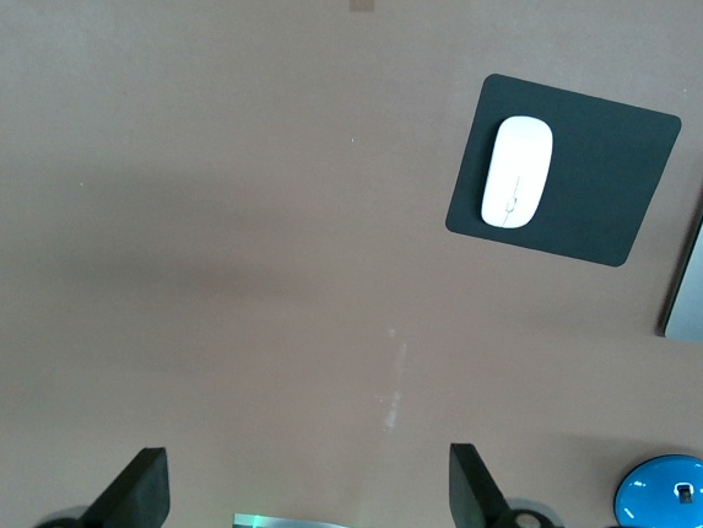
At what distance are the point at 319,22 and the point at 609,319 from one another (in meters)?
0.45

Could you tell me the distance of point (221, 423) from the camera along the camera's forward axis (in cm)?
59.1

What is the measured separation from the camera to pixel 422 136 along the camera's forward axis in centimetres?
49.1

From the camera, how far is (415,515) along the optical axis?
633 mm

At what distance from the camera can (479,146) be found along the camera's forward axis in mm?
495

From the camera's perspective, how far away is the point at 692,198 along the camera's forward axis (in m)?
0.51

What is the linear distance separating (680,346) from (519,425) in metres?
0.21

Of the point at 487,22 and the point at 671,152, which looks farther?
the point at 671,152

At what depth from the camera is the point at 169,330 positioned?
55.4 centimetres

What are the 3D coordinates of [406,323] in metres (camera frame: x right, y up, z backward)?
(0.064, -0.069, -0.552)

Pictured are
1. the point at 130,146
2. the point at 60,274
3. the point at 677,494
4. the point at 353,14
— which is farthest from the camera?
the point at 677,494

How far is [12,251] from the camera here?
0.53 meters

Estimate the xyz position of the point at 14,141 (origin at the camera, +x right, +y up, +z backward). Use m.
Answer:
(-0.355, 0.128, -0.491)

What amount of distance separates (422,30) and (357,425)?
0.45 m

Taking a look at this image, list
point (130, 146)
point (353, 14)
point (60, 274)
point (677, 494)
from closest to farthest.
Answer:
point (353, 14) < point (130, 146) < point (60, 274) < point (677, 494)

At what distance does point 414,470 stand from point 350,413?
4.74 inches

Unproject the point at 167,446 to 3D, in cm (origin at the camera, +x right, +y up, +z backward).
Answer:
(-23.8, -23.6, -60.2)

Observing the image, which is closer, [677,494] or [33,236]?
[33,236]

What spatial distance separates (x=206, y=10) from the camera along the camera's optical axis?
1.496ft

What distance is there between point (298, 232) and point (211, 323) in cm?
15.2

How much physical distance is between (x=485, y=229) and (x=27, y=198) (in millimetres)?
499

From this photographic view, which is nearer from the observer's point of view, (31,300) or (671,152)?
(671,152)

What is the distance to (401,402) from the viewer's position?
0.58 m
